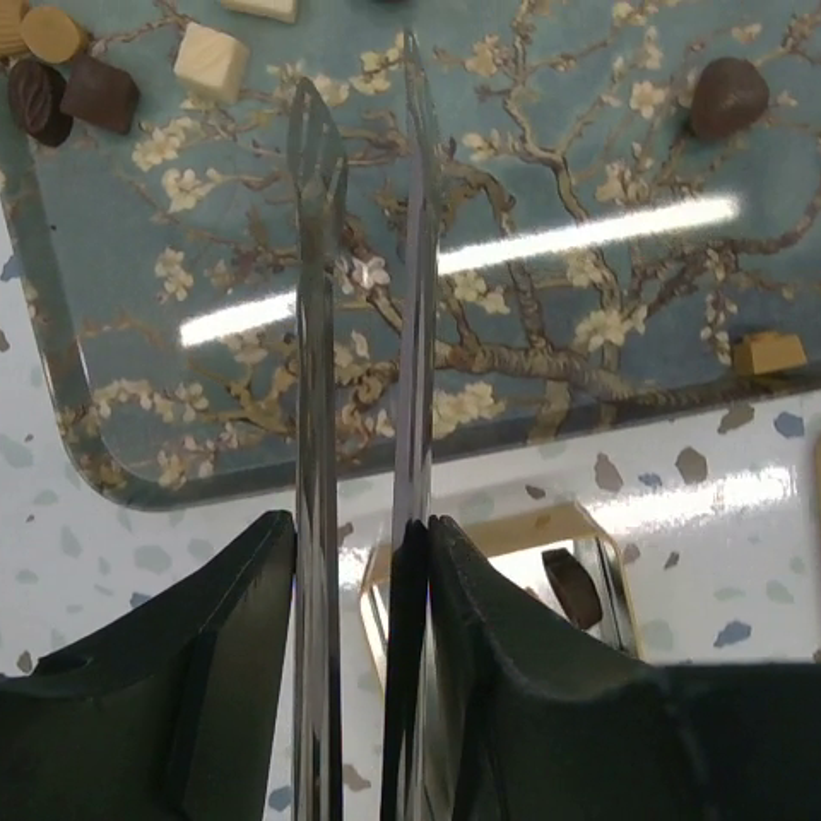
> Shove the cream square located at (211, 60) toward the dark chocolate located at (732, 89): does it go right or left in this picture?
right
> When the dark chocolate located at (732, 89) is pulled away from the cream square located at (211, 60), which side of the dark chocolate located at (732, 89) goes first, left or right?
right
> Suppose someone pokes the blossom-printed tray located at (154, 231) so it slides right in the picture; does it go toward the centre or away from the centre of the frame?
toward the centre
